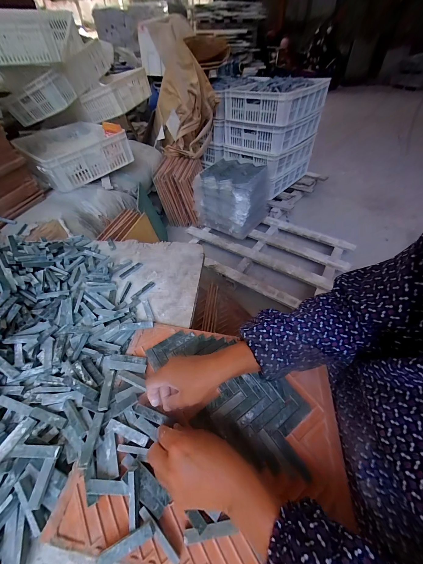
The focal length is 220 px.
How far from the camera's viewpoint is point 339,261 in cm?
112.1

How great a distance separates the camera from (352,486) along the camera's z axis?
292mm

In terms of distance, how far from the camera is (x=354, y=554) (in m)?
0.196

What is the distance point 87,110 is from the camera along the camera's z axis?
1251mm

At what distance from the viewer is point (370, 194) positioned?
1.722 m

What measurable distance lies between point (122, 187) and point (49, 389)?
1.018 m

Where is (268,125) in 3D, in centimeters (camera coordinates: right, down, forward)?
(32.7, -89.0, 127.1)

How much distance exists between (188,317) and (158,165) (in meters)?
1.293

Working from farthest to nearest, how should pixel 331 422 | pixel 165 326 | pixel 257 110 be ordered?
pixel 257 110, pixel 165 326, pixel 331 422

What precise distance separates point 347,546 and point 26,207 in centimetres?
118.9

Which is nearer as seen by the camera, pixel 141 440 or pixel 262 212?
pixel 141 440

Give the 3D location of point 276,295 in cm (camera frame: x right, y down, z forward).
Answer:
(28.1, 6.0, 96.2)

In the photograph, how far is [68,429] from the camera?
31.7 cm

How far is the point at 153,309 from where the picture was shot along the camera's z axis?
1.567 feet

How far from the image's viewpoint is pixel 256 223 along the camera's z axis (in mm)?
1356

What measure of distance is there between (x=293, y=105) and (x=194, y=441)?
4.854 ft

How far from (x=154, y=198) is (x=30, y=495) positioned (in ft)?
4.469

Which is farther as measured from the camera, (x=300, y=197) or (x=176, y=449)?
(x=300, y=197)

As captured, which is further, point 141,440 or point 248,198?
point 248,198

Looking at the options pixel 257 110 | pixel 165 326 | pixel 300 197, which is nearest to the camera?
pixel 165 326

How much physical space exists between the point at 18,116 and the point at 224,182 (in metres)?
1.134

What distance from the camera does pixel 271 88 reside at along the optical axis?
1.198 m

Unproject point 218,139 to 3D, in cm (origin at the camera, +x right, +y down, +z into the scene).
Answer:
(5.1, -105.9, 166.2)
